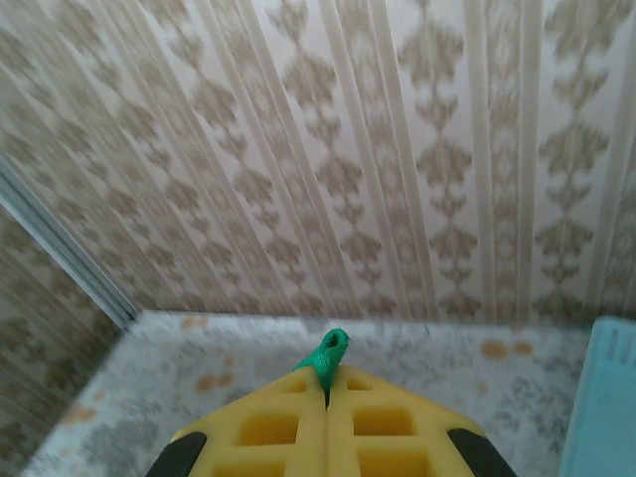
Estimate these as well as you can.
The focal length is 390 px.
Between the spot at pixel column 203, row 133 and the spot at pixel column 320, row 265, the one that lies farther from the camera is the spot at pixel column 320, row 265.
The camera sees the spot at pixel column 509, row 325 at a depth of six hundred twenty-one millimetres.
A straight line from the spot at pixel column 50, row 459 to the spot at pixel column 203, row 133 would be six hundred thirty-five millimetres long.
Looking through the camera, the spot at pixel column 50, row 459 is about six hundred seventy-eight millimetres away.
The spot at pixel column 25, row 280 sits seven hundred sixty-three millimetres from the camera.
